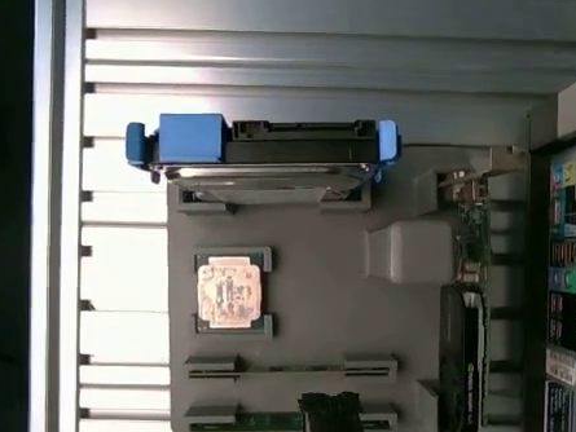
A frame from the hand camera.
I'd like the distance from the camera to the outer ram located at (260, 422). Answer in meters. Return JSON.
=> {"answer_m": 0.345}
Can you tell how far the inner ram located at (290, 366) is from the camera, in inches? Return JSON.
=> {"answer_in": 14.0}
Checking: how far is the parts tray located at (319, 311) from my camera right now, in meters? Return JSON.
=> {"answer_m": 0.359}
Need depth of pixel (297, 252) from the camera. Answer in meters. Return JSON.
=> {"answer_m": 0.362}
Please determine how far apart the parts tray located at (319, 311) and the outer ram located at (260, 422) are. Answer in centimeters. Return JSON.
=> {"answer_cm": 8.7}
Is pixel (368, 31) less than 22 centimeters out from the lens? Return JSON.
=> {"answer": false}
